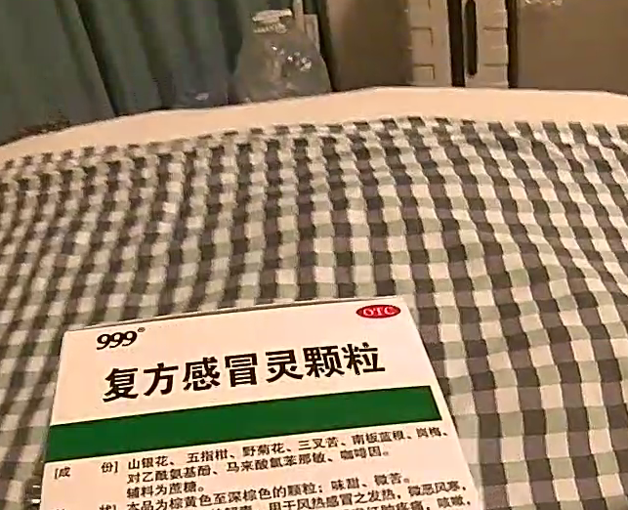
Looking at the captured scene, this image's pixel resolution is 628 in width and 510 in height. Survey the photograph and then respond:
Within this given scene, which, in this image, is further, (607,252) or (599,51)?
(599,51)

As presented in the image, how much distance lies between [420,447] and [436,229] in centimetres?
22.9

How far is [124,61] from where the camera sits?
2.059 m

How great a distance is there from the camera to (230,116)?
456 mm

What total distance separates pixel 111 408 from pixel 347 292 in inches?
7.69

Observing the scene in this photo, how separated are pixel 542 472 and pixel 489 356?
0.191 feet

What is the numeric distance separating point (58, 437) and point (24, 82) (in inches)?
79.20

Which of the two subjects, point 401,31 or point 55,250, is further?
point 401,31

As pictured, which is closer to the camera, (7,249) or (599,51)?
(7,249)

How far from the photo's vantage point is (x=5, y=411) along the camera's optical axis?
0.857ft

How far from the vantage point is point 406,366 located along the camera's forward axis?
111mm

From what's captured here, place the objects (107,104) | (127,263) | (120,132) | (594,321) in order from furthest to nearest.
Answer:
(107,104) > (120,132) > (127,263) > (594,321)

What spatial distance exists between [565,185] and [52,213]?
1.094 ft

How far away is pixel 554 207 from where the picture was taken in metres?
0.323

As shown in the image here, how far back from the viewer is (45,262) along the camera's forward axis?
0.348m

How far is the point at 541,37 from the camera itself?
58.68 inches

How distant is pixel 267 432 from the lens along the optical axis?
0.321 feet

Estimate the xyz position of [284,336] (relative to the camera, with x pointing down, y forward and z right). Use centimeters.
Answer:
(1.6, 11.7, -0.6)

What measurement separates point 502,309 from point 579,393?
5.6cm

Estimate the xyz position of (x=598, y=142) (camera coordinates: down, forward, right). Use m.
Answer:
(-0.083, 0.368, 0.188)

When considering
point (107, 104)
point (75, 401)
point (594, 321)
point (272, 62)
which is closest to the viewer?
point (75, 401)

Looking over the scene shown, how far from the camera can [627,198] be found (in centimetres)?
32.5

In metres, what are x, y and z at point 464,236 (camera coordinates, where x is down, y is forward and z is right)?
(-0.011, 0.308, 0.078)
